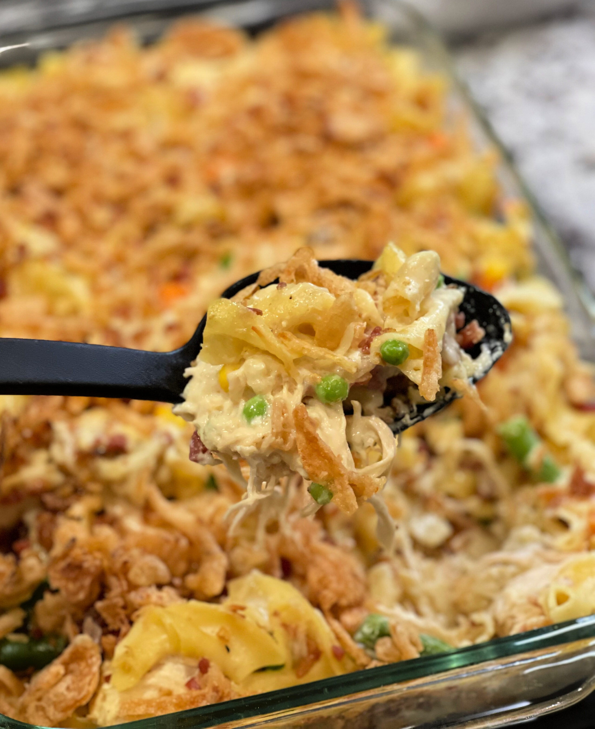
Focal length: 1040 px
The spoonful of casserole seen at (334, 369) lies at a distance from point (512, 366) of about 149mm.
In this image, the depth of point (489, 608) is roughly 338mm.
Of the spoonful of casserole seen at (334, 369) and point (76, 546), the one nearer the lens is the spoonful of casserole seen at (334, 369).
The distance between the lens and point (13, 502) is 349mm.
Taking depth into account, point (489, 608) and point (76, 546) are 134mm apart.
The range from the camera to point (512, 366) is 410mm.
